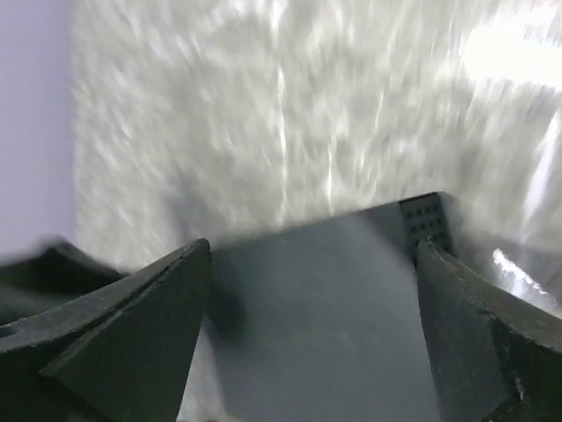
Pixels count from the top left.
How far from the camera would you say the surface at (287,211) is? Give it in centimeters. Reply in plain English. 23.5 centimetres or so.
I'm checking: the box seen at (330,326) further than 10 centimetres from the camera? Yes
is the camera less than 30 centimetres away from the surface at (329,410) Yes
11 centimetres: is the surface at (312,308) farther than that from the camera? Yes
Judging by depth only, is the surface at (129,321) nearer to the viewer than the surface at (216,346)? Yes
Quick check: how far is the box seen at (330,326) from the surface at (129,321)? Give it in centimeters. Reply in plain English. Around 11.1 centimetres.
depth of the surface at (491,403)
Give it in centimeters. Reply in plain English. The depth is 7.8 centimetres.
